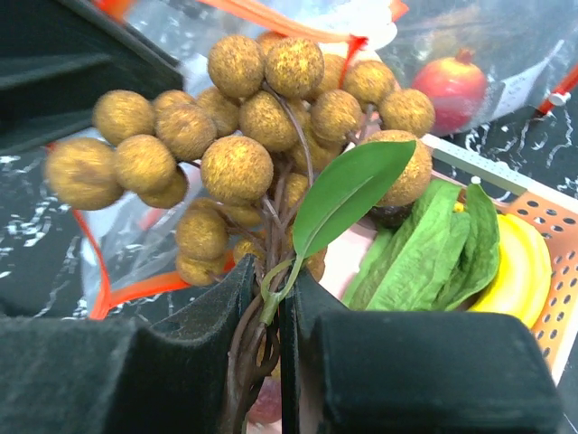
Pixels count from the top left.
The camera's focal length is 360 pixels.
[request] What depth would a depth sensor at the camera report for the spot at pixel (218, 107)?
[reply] approximately 5.6 inches
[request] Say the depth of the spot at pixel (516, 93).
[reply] approximately 12.3 inches
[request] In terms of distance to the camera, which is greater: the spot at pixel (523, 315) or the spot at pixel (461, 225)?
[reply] the spot at pixel (461, 225)
